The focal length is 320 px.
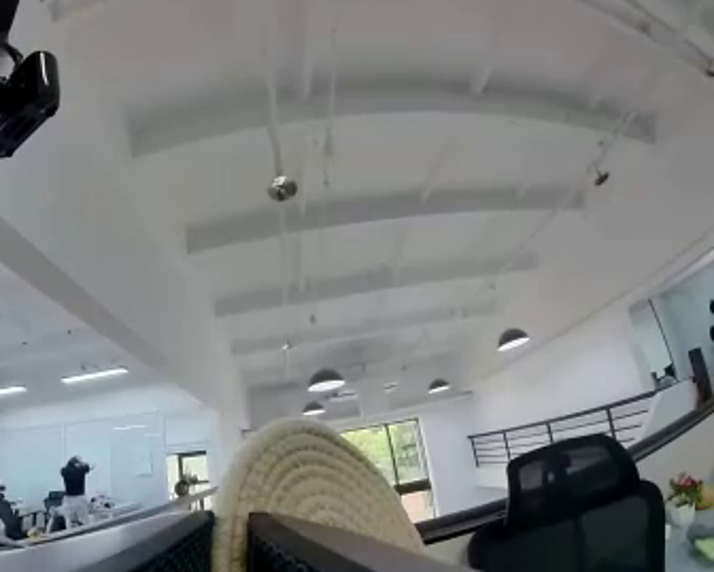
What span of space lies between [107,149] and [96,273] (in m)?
1.015

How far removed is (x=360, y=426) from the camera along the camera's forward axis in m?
6.587

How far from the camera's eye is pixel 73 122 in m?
1.323

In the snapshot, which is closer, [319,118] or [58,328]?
[319,118]

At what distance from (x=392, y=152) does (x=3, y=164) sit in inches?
127.03

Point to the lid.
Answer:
(290, 492)

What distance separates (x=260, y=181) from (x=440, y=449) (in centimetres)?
643.7

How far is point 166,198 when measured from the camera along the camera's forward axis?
9.258ft

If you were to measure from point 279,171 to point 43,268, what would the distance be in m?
1.558

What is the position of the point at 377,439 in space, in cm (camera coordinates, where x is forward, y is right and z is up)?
(663.5, 58.4, -322.1)

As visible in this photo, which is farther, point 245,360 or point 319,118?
point 245,360

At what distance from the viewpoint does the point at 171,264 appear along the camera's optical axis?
2.914 metres

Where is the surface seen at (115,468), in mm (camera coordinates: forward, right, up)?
(3673, -3842, -2972)

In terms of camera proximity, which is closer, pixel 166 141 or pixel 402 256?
pixel 166 141

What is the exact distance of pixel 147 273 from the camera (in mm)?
2199

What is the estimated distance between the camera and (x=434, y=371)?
23.961ft

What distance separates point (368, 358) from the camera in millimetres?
6926

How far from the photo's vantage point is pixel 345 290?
5125 mm
